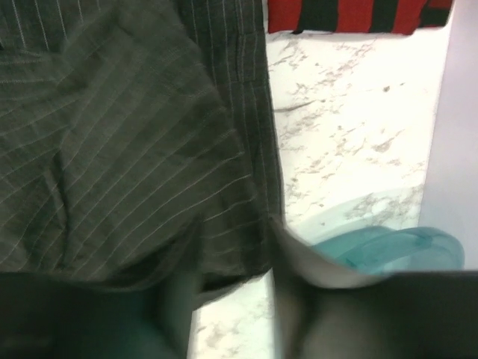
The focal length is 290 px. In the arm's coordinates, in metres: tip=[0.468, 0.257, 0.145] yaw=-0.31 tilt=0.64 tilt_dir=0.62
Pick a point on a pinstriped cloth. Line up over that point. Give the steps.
Pinstriped cloth: pixel (138, 134)
Where the gripper would land: (194, 177)
Error right in the image ≈ -0.034 m
Error up in the image ≈ 0.031 m
Image right, in the arm's axes = (cos(yaw), sin(yaw)) = (cos(-0.31), sin(-0.31)) = (0.952, -0.305)
Image up, in the arm's axes = (-sin(yaw), cos(yaw)) = (0.305, 0.952)
Move = error right * image right + error up * image up = -0.034 * (0.952, -0.305) + 0.031 * (0.305, 0.952) = (-0.023, 0.040) m
Goal = tip + move = (0.468, 0.257) + (-0.023, 0.040) = (0.445, 0.297) m
Length of the move = sqrt((-0.023)^2 + 0.040^2) = 0.046 m
Lined up already (within 0.02 m)? 0.046 >= 0.02, so no
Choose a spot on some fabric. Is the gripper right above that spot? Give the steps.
Fabric: pixel (396, 16)
Where the gripper would land: (194, 177)
Error right in the image ≈ 0.211 m
Error up in the image ≈ 0.118 m
Image right, in the arm's axes = (cos(yaw), sin(yaw)) = (cos(-0.31), sin(-0.31)) = (0.952, -0.305)
Image up, in the arm's axes = (-sin(yaw), cos(yaw)) = (0.305, 0.952)
Move = error right * image right + error up * image up = 0.211 * (0.952, -0.305) + 0.118 * (0.305, 0.952) = (0.237, 0.048) m
Goal = tip + move = (0.468, 0.257) + (0.237, 0.048) = (0.705, 0.305) m
Length of the move = sqrt(0.237^2 + 0.048^2) = 0.242 m
Lined up (within 0.02 m)? 0.242 >= 0.02, so no
